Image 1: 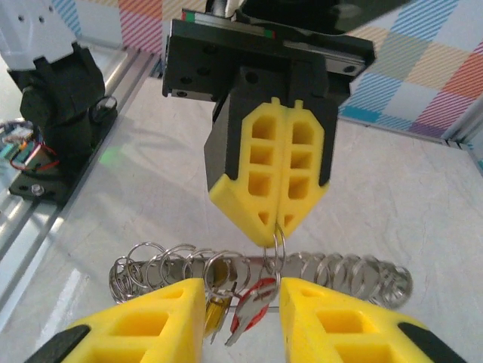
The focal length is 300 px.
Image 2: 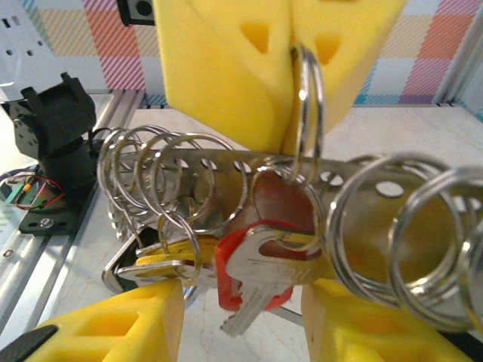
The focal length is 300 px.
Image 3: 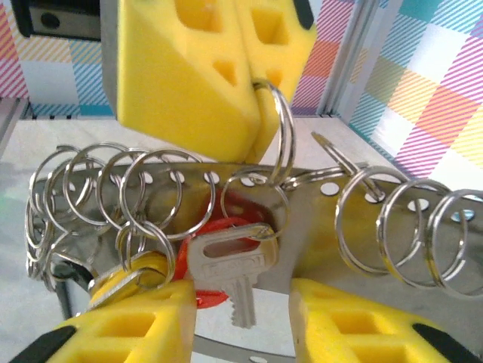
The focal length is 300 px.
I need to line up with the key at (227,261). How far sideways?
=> left 0.4 cm
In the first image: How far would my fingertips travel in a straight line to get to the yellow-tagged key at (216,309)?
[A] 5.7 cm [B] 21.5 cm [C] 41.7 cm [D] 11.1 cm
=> [A]
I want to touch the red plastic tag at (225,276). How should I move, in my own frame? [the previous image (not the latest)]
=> left 0.5 cm, up 1.4 cm, back 0.7 cm
